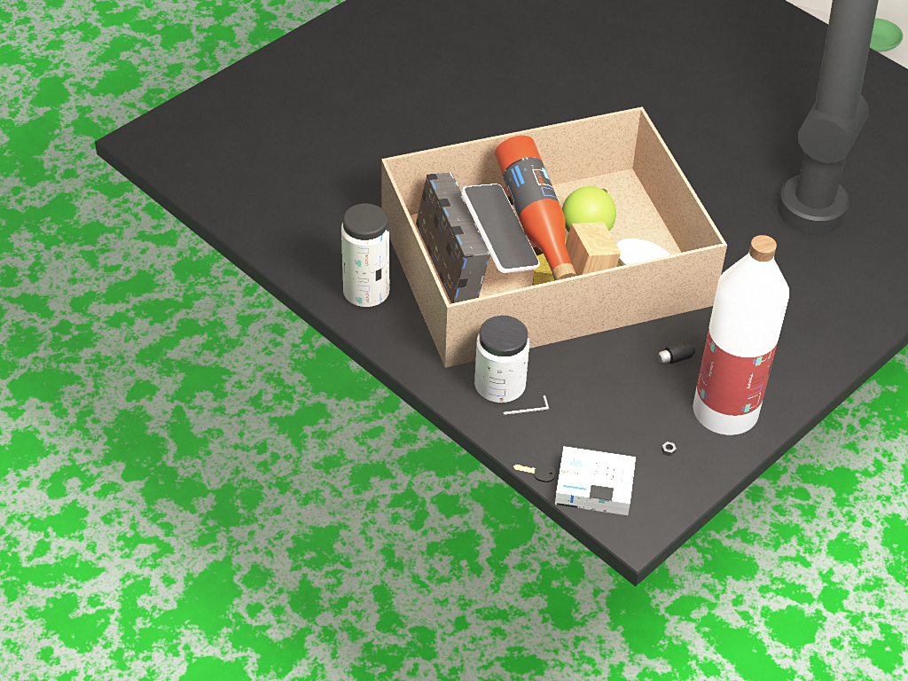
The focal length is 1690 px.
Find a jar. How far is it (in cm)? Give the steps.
Position in the image: (365, 254)
Endpoints: (342, 254), (388, 254)
Size in the image = 388 - 342 = 46 px
Actual size ≈ 6.3 cm
Depth = focal length * actual size / size in the image = 1690 * 6.3 / 46 = 231.5 cm
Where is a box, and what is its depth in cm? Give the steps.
Position in the image: (595, 481)
Endpoints: (558, 475), (631, 486)
Size in the image = sqrt((631 - 558)^2 + (486 - 475)^2) = 74 px
Actual size ≈ 9.3 cm
Depth = focal length * actual size / size in the image = 1690 * 9.3 / 74 = 212.4 cm
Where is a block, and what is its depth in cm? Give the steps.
Position in the image: (591, 247)
Endpoints: (567, 251), (614, 241)
Size in the image = sqrt((614 - 567)^2 + (251 - 241)^2) = 48 px
Actual size ≈ 6.7 cm
Depth = focal length * actual size / size in the image = 1690 * 6.7 / 48 = 235.9 cm
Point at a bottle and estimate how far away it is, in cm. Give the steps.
Position in the image: (535, 201)
Endpoints: (518, 216), (557, 201)
Size in the image = sqrt((557 - 518)^2 + (216 - 201)^2) = 42 px
Actual size ≈ 5.9 cm
Depth = focal length * actual size / size in the image = 1690 * 5.9 / 42 = 237.4 cm
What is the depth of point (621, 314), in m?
2.330
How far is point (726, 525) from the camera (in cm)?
321.1
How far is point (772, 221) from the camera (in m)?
2.501
